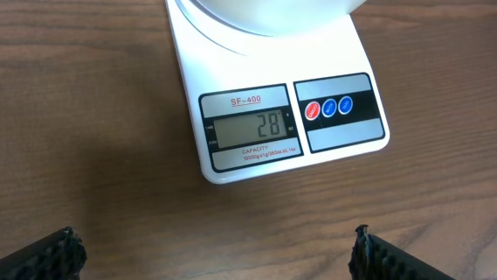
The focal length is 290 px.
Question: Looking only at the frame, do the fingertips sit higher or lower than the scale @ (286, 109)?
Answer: Lower.

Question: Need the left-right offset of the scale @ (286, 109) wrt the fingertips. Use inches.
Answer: 1.9 in right.

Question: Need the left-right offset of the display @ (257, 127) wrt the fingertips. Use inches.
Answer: 1.1 in right.

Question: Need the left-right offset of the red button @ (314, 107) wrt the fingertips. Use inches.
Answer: 2.8 in right.

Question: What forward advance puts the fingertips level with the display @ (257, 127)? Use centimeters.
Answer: 11.8 cm.

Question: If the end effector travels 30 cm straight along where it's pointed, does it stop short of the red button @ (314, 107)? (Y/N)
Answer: N.

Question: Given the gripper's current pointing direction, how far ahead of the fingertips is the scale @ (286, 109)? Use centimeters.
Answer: 13.0 cm.

